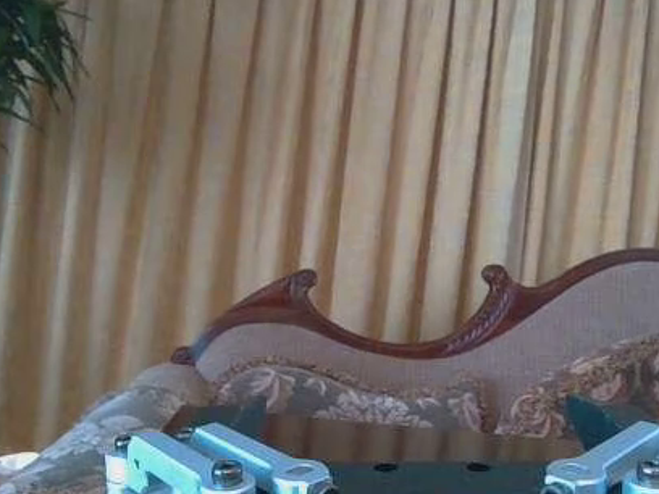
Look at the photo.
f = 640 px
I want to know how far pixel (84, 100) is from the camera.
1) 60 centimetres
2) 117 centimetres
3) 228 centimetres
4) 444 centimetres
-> 3)
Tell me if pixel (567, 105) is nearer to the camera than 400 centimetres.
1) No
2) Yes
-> 2)
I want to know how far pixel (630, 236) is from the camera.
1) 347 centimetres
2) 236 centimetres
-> 2)
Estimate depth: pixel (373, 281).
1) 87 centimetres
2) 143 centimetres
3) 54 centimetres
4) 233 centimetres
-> 4)
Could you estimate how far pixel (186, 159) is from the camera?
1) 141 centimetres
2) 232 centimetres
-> 2)
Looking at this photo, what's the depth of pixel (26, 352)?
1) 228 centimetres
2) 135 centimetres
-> 1)
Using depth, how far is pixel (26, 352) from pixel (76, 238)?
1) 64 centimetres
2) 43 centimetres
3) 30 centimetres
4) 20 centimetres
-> 2)
